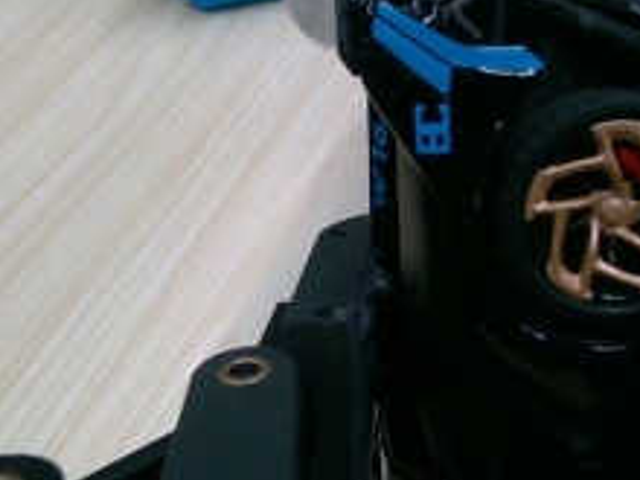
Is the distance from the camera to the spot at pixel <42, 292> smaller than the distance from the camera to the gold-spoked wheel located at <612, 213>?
no
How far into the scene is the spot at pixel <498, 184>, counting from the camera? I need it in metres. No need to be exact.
0.06 metres
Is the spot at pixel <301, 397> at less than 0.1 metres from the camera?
yes
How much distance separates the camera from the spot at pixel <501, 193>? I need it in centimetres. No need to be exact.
6 centimetres
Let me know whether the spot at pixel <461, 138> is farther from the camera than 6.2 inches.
no
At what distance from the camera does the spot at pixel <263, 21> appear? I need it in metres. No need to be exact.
0.31 metres
